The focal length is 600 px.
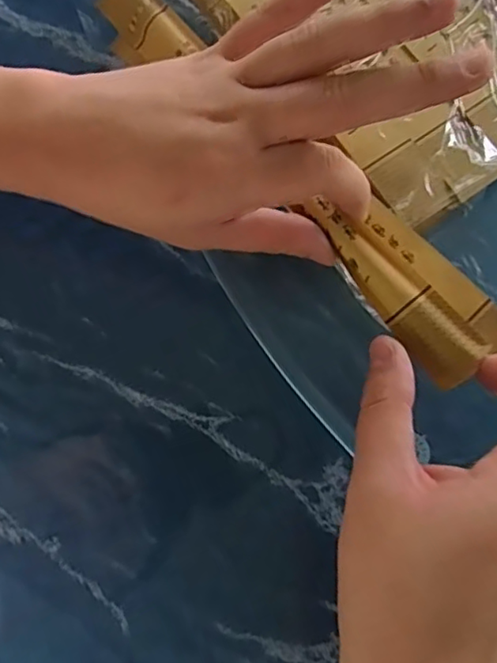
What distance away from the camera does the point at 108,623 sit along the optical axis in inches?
11.74

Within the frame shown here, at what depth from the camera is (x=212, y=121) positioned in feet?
0.716

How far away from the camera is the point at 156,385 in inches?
12.43

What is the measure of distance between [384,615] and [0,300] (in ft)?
0.770

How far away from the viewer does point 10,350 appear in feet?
1.026

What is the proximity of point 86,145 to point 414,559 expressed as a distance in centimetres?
19.3

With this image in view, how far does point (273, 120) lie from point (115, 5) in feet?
0.493

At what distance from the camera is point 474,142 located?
0.283 metres

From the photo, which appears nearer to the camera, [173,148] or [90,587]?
[173,148]

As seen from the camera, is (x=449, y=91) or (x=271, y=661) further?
(x=271, y=661)

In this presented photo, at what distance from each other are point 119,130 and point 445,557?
0.192 m

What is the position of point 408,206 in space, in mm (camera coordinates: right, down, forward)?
(76, -61, 285)

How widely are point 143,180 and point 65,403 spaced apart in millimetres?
140

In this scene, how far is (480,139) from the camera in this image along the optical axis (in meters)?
0.284

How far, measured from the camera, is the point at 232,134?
8.57 inches

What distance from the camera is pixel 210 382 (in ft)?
1.049

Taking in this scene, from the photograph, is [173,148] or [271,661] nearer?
[173,148]

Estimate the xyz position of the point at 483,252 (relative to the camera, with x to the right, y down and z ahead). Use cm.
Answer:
(11.5, -4.0, 30.0)

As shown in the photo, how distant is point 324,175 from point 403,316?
7.1cm

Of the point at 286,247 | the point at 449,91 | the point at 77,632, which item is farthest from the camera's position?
the point at 77,632

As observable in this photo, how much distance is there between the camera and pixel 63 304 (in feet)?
1.050

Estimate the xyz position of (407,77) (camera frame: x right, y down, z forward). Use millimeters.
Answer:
(55, -89, 205)

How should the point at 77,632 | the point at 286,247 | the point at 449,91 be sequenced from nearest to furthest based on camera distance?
the point at 449,91 → the point at 286,247 → the point at 77,632
